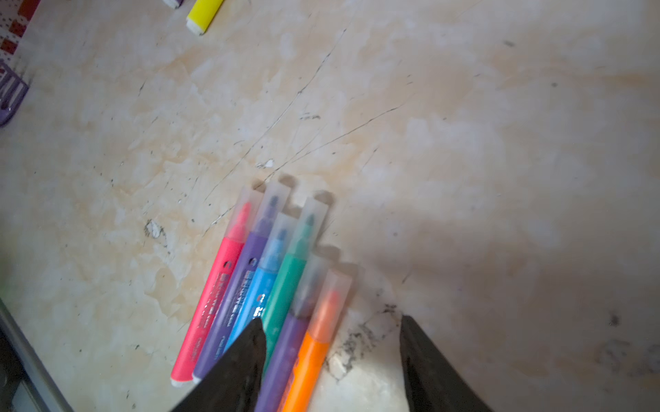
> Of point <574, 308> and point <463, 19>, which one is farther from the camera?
point <463, 19>
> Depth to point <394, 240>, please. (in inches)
5.5 inches
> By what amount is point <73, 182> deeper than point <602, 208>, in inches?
5.2 inches
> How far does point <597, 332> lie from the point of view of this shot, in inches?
4.2 inches
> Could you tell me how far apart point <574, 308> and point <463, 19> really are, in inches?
6.6 inches
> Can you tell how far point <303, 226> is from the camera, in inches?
6.0 inches
